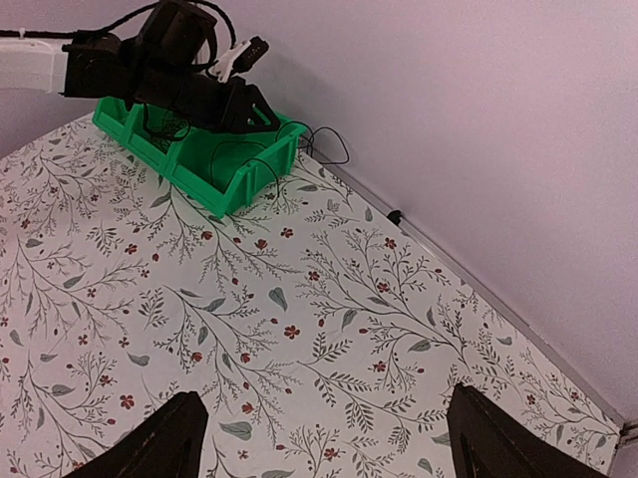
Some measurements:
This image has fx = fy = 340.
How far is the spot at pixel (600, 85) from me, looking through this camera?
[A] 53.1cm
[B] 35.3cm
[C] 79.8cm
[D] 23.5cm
D
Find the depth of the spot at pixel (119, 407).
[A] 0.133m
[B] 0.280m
B
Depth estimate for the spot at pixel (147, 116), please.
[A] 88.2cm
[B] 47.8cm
B
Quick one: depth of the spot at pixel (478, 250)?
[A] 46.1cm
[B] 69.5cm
A
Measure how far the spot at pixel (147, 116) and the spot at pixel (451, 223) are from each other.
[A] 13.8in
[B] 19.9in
B
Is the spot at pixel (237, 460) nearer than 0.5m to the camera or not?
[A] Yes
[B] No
A
